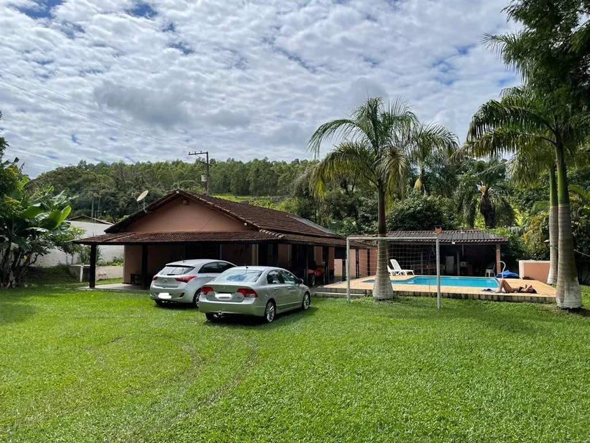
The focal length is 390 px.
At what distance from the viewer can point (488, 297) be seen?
13094 mm

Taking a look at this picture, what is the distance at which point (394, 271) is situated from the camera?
2514 cm

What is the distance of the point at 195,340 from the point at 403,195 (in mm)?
8333

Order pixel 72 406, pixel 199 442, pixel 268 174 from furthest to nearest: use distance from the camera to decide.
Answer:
pixel 268 174 > pixel 72 406 > pixel 199 442

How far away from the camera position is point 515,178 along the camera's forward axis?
15.5 meters

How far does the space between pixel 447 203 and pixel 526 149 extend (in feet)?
74.5

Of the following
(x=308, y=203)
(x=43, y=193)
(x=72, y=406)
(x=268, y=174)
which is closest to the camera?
(x=72, y=406)

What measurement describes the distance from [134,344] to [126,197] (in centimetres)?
5247

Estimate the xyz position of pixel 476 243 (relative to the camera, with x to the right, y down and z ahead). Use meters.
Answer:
(11.00, 1.32, 23.69)

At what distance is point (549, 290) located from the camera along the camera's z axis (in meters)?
14.7

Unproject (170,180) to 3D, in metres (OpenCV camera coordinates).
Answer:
(-20.76, -6.90, 65.19)

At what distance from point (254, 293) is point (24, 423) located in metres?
5.55

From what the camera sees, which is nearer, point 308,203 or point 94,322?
point 94,322

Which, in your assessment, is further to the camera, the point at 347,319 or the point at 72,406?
the point at 347,319

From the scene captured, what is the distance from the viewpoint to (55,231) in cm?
1858

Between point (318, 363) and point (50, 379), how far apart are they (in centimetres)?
392

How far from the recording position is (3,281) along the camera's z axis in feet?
58.7

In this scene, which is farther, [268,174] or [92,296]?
[268,174]

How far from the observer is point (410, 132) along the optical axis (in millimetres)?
13094

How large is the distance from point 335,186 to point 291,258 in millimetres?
17077

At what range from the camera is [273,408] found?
15.1 feet

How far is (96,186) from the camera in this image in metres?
58.3

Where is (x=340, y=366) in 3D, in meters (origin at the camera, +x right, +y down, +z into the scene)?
(0.71, 2.28, 6.13)
